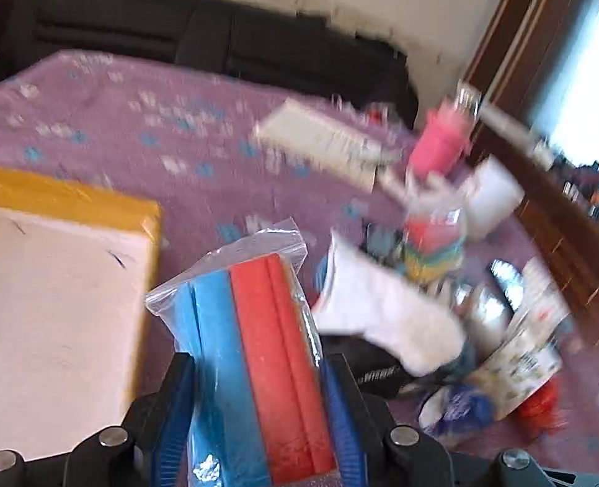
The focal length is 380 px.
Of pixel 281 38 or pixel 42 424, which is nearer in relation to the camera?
pixel 42 424

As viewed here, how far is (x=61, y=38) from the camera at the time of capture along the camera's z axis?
3.723 ft

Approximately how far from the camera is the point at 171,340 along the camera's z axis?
23.6cm

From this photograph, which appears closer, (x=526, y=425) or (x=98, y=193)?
(x=98, y=193)

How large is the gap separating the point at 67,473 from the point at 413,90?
1.841 m

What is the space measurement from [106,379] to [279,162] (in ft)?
1.172

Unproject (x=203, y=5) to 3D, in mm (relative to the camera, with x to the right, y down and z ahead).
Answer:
(-354, -957, 1278)

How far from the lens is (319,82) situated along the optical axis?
1507 mm

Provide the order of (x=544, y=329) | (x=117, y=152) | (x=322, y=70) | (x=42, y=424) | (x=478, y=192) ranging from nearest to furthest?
(x=42, y=424), (x=544, y=329), (x=117, y=152), (x=478, y=192), (x=322, y=70)

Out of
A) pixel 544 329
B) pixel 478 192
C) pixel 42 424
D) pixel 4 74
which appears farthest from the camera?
pixel 4 74

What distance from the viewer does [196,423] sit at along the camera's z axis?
0.107 metres

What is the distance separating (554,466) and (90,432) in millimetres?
404

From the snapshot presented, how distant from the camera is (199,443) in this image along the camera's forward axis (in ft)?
0.337

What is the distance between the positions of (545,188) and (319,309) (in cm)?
115.8

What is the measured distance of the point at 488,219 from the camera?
0.518 m

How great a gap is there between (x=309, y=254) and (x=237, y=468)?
27.3 centimetres

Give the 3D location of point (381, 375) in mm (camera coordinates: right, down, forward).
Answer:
(57, 88, 242)

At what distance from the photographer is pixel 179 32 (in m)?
1.278

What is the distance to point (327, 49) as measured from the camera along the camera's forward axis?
146.9 cm

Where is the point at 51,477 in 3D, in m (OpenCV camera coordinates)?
(-0.052, 0.050, 0.057)

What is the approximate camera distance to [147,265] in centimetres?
25.1

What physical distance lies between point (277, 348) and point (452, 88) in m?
2.119

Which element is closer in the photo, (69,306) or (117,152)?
(69,306)
